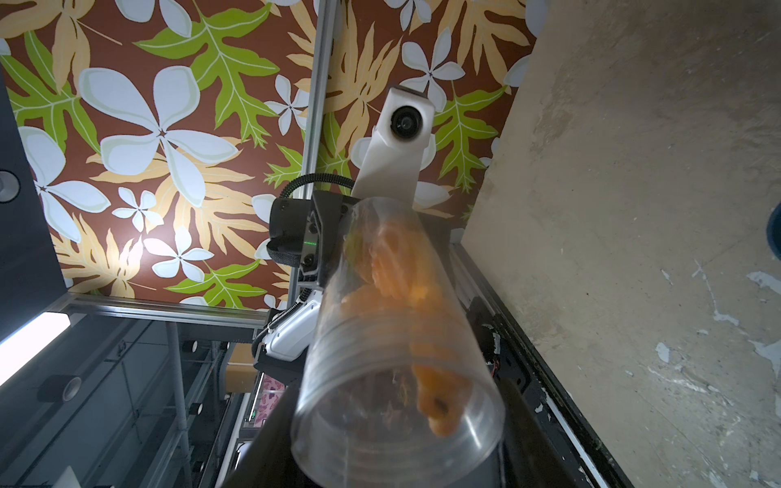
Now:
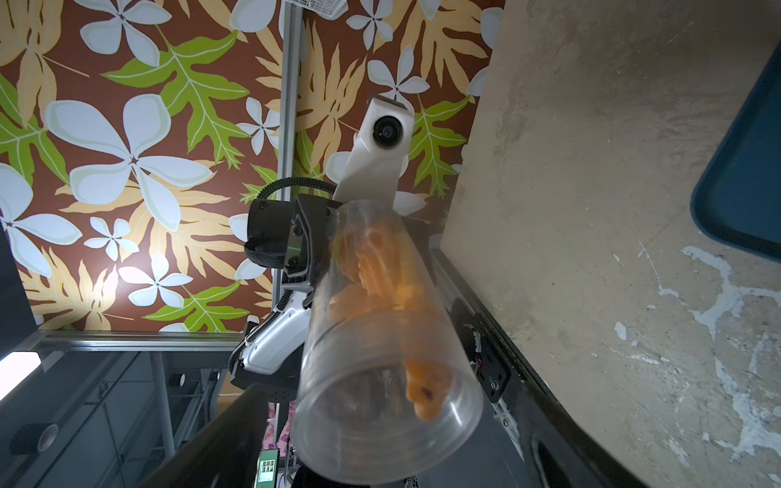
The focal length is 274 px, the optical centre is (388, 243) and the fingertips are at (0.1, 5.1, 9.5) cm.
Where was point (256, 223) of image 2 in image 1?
[278, 222]
